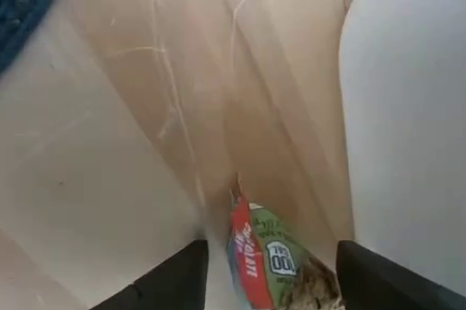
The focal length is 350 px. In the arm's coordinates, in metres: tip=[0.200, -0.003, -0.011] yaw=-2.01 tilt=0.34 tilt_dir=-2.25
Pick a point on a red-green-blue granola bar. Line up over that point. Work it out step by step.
Red-green-blue granola bar: pixel (278, 281)
Spot straight below the gripper: (272, 254)
Offset right in the picture ~ -0.001 m
Offset up in the picture ~ -0.004 m
Picture right, in the arm's axes = (cos(yaw), sin(yaw)) = (cos(-2.01), sin(-2.01)) = (-0.425, -0.905)
Picture up, in the arm's axes = (-sin(yaw), cos(yaw)) = (0.905, -0.425)
Move = offset right * picture right + offset up * picture up = -0.001 * (-0.425, -0.905) + (-0.004) * (0.905, -0.425) = (-0.003, 0.003) m
Goal = tip + move = (0.200, -0.003) + (-0.003, 0.003) = (0.197, 0.000) m
Length of the move = sqrt((-0.003)**2 + 0.003**2) = 0.004 m
Lined up before moving (within 0.02 m)? 0.004 < 0.02, so yes
